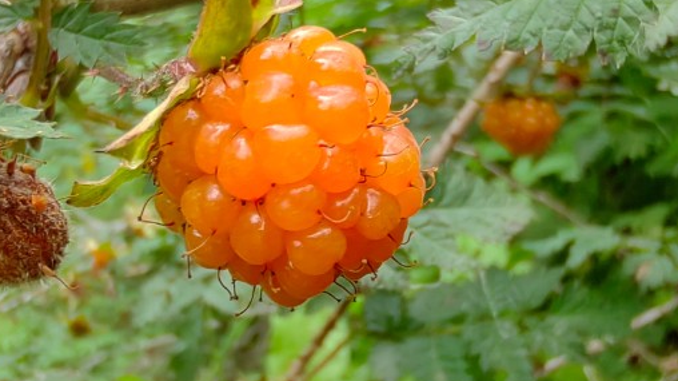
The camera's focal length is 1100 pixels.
Prompt: What distance is the orange raspberry fruit @ (288, 167) from the camera at?
1: 9 centimetres 2: 5 centimetres
Response: 1

Prompt: What distance is point (327, 191) from the camera at?
1: 19 centimetres 2: 9 centimetres
Response: 2

Prompt: What distance is point (304, 86) from the camera at?
1: 19 centimetres 2: 40 centimetres 3: 85 centimetres 4: 9 centimetres
Response: 4

Prompt: What distance is point (172, 155) from the camera at?
1: 9 centimetres 2: 17 centimetres
Response: 1

Prompt: What distance is point (271, 122) from the camera at?
1: 9 centimetres 2: 2 centimetres 3: 4 centimetres
Response: 1

